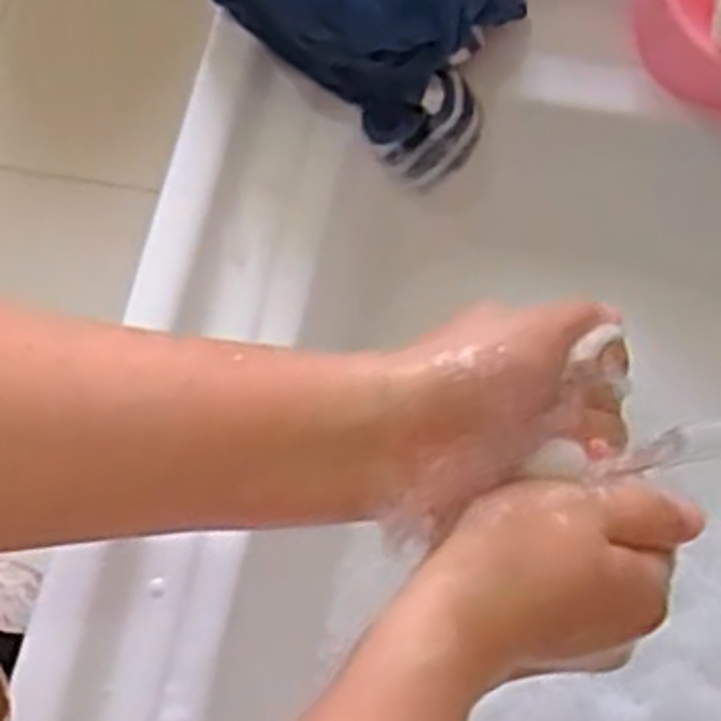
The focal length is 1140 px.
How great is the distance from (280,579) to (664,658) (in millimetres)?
194

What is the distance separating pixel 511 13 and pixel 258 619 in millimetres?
334

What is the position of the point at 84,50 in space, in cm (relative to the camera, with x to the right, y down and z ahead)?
(-40.0, -45.1, 165.7)

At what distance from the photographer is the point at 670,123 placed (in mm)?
601

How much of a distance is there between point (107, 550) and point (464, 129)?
0.913 feet

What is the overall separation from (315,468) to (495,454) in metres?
0.061

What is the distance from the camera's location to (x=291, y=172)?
579mm

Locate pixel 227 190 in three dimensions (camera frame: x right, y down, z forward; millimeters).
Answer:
(-66, -84, 564)

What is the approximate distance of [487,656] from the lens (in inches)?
14.25

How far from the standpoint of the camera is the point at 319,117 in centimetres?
59.1

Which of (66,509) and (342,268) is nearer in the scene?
(66,509)

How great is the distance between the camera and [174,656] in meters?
0.498

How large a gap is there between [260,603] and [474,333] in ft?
0.798

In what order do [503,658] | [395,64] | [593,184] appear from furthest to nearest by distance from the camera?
[593,184], [395,64], [503,658]

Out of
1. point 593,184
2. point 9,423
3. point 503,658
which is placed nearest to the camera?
point 9,423

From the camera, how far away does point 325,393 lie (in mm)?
376

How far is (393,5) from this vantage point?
1.722 feet

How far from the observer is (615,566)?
1.230ft

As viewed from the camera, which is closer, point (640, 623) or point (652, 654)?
point (640, 623)

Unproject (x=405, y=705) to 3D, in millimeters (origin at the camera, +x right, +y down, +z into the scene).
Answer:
(13, 103, 344)

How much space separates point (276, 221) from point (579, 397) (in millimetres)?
217

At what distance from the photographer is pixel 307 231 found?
1.885 ft

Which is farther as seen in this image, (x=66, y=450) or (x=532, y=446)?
(x=532, y=446)
